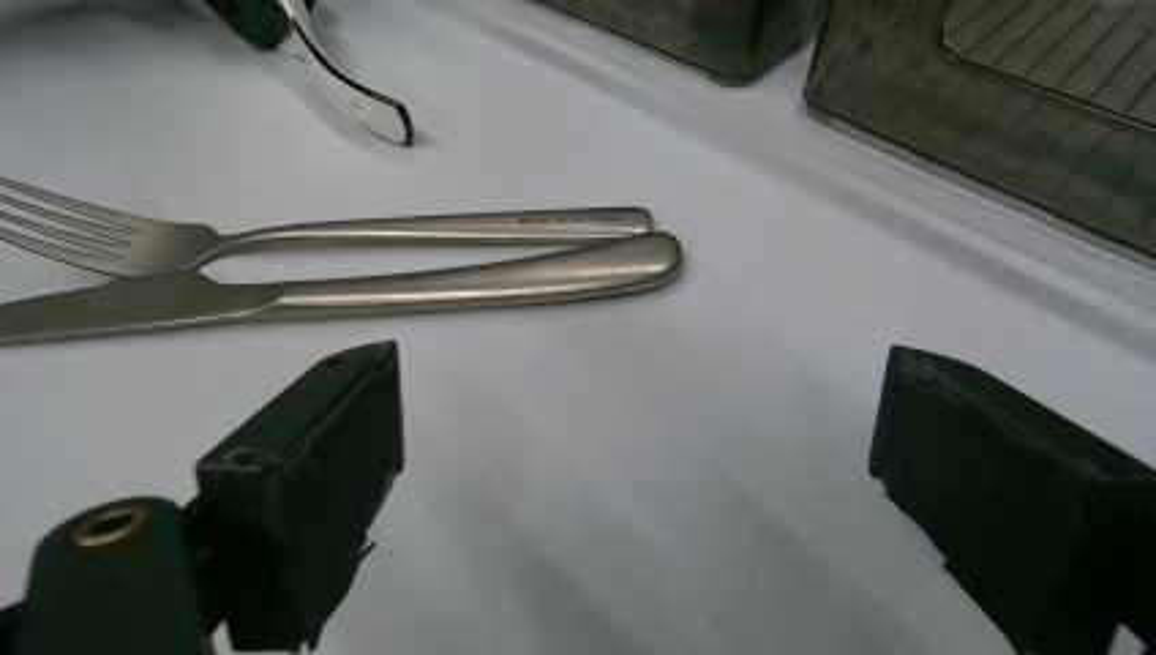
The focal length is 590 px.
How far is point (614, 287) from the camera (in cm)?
15.4
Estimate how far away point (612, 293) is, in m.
0.15
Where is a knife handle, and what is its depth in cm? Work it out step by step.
Pixel: (631, 266)
Endpoints: (260, 315), (681, 257)
Size in the image = sqrt((681 - 260)**2 + (315 - 257)**2) = 425 px
Real size ~ 11.2 cm
Depth = focal length * real size / size in the image = 590 * 11.2 / 425 = 15.5 cm
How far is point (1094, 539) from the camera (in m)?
0.06
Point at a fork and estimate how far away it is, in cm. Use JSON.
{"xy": [118, 244], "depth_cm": 17.7}
